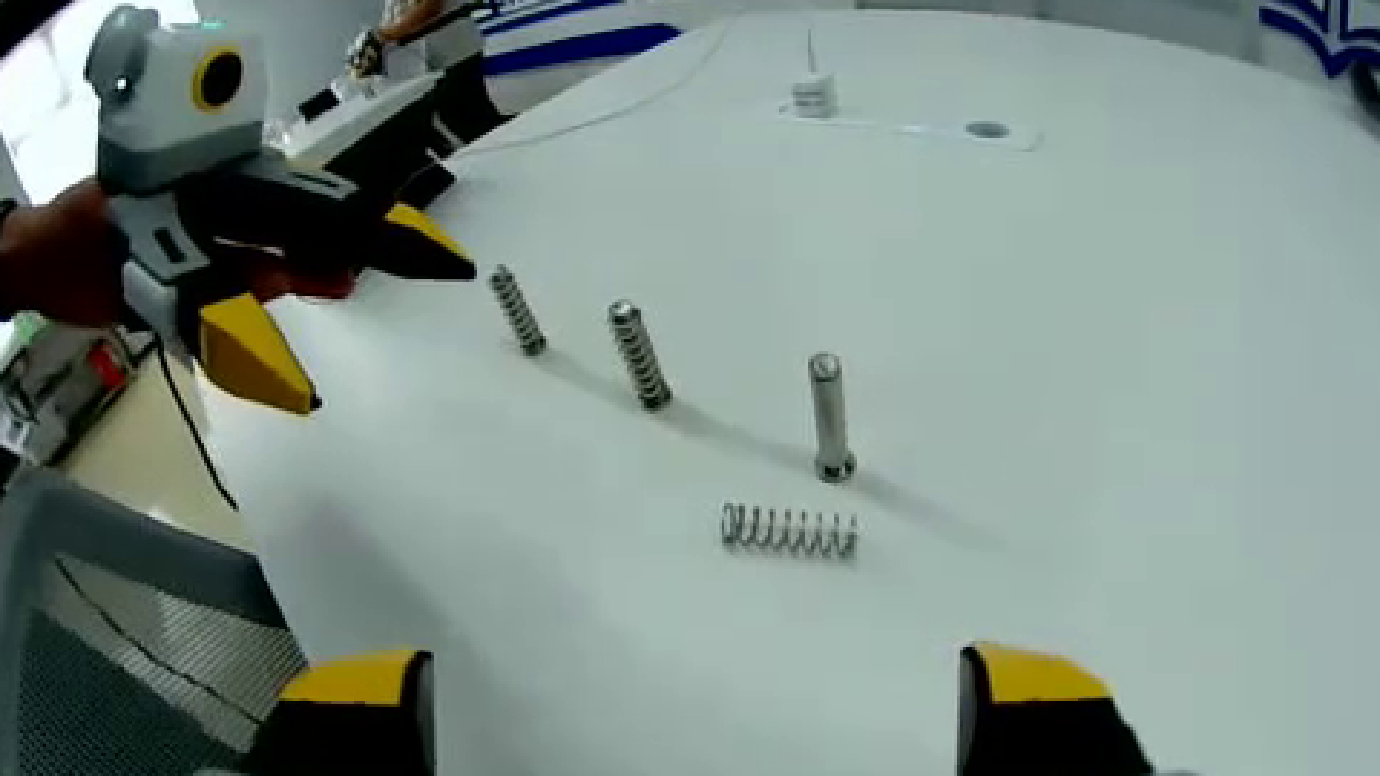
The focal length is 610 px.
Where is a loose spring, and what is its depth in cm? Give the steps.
Pixel: (794, 524)
Edge pixels: (719, 523), (859, 540)
Size in pixels = √((859 - 719)² + (540 - 523)²) = 141 px
Real size ≈ 5.5 cm
Distance = focal length × real size / size in pixels = 610 × 5.5 / 141 = 23.8 cm
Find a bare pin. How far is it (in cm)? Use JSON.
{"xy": [829, 412], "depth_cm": 21.6}
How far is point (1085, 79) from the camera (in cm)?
53.5
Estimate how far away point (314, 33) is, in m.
3.269
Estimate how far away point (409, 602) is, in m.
0.239
